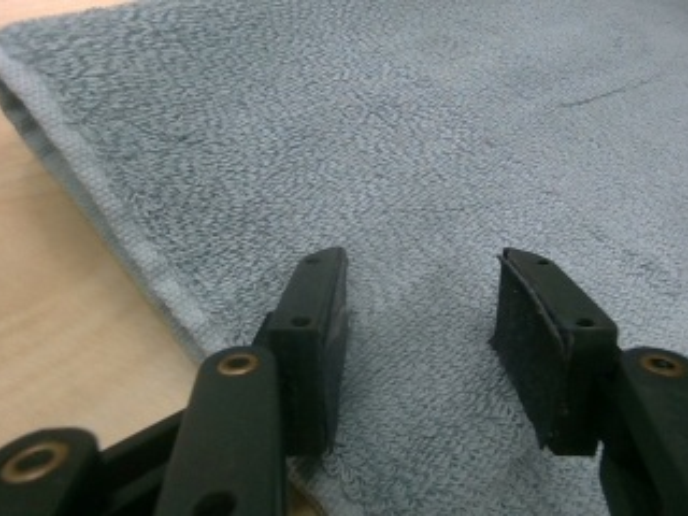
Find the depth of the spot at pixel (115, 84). 108 mm
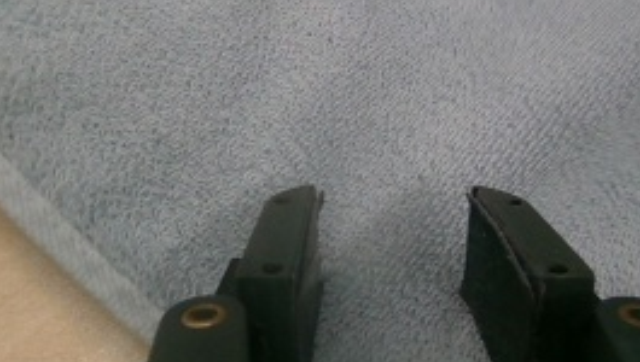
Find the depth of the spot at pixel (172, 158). 108 mm
